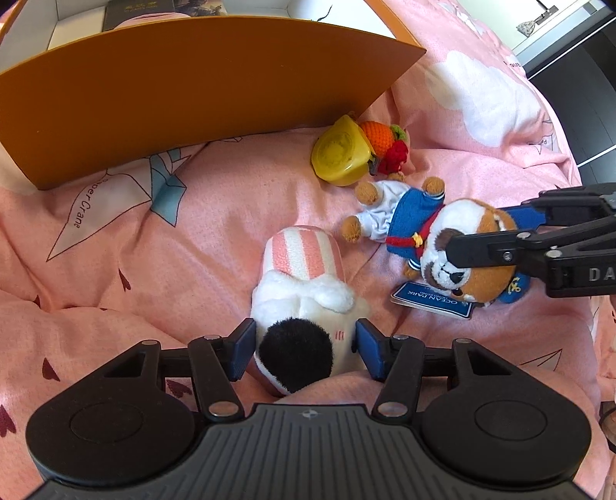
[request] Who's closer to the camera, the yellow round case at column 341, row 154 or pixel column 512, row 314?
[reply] Pixel column 512, row 314.
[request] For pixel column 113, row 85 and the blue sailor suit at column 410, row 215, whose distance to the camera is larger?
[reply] The blue sailor suit at column 410, row 215.
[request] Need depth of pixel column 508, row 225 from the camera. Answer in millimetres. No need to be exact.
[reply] About 143 millimetres.
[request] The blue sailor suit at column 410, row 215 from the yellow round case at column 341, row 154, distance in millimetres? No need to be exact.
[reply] About 75 millimetres.
